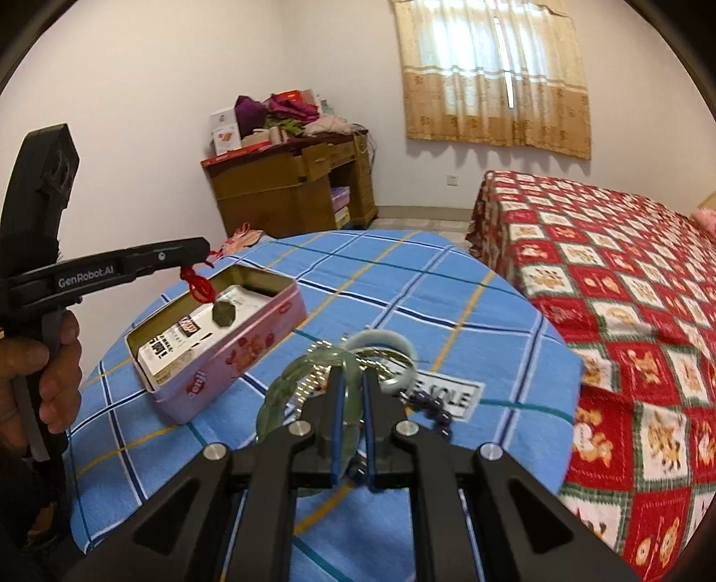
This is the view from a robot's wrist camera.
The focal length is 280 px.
(1) How far back from the lens is pixel x=410, y=537? Answer in millimetres.
Solution: approximately 109 millimeters
(2) Measure how much further back the blue checked cloth @ x=403, y=287 is relative to the open pink tin box @ x=251, y=354. Answer in millimetres.
Solution: approximately 62 millimeters
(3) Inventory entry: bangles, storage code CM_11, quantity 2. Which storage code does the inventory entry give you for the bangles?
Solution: CM_11
(4) How far does pixel x=401, y=506 lie from the point of view of this shot? Answer in millimetres.
Solution: approximately 131 millimeters
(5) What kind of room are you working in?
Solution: A bedroom
(6) How far away from the viewer does pixel x=373, y=348 sit? Answer in millimetres.
Solution: approximately 254 millimeters
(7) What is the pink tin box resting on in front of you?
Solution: The pink tin box is on the blue checked cloth.
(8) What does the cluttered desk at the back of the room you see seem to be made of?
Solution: Wood
